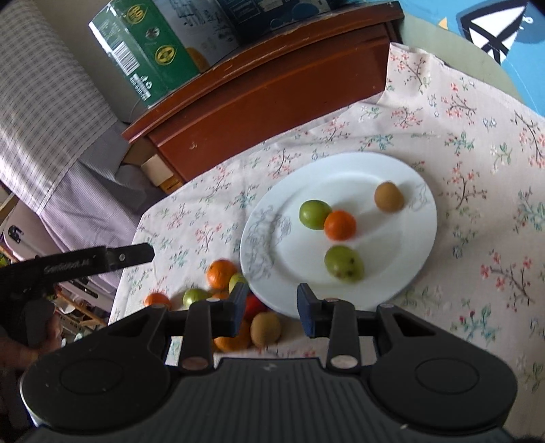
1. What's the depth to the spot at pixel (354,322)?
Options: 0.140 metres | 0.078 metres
0.078 metres
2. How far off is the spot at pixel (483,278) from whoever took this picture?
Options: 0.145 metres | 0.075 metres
0.145 metres
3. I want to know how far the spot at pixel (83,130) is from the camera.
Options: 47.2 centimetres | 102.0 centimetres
47.2 centimetres
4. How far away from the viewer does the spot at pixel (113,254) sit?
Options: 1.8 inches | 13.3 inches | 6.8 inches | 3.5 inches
6.8 inches
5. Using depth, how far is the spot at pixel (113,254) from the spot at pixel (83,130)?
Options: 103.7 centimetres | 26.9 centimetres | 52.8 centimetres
52.8 centimetres
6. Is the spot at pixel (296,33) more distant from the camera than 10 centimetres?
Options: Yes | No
Yes
